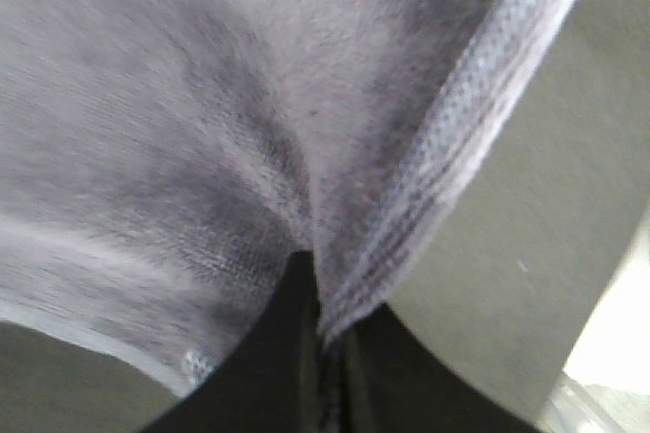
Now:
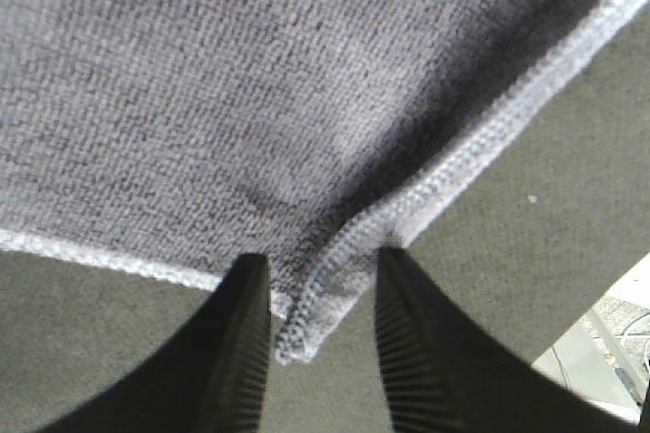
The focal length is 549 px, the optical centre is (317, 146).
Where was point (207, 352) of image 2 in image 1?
on the gripper
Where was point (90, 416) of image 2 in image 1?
on the gripper
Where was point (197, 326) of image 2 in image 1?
on the gripper
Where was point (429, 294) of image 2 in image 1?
on the gripper
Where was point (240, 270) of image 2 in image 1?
on the gripper
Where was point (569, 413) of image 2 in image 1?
on the gripper
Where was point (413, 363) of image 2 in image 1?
on the gripper
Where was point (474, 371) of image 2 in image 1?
on the gripper
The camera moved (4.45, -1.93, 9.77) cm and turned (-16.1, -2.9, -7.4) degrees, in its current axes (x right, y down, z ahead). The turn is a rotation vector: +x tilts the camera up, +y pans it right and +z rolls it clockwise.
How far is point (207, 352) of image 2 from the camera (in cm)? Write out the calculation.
Same point in image 1: it moves with the camera, so can't triangulate
Estimated depth: about 7.9 cm
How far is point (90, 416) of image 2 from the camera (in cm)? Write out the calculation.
Same point in image 1: it moves with the camera, so can't triangulate
Estimated depth: about 6.3 cm
